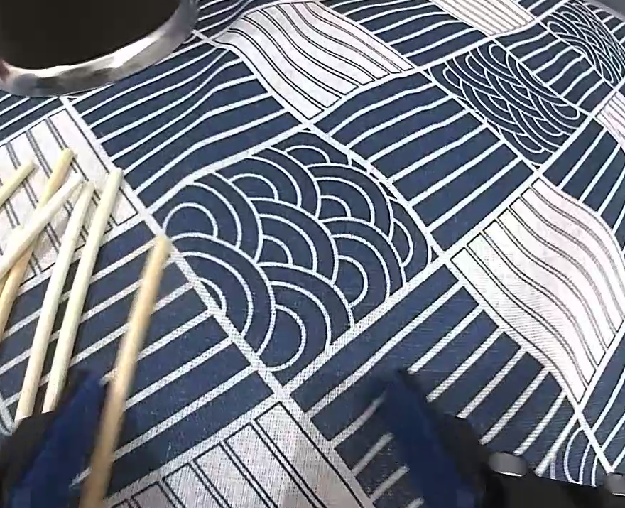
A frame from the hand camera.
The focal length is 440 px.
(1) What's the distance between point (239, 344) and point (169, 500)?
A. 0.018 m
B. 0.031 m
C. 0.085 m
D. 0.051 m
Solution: D
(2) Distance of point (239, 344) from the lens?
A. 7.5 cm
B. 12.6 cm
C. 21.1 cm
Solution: B
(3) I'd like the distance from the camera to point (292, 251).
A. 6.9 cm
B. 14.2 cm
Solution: B
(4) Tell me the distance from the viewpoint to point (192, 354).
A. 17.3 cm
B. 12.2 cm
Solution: B
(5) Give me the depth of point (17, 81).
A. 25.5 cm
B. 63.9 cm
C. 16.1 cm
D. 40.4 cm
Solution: C
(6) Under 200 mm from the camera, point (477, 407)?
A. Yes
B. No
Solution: A
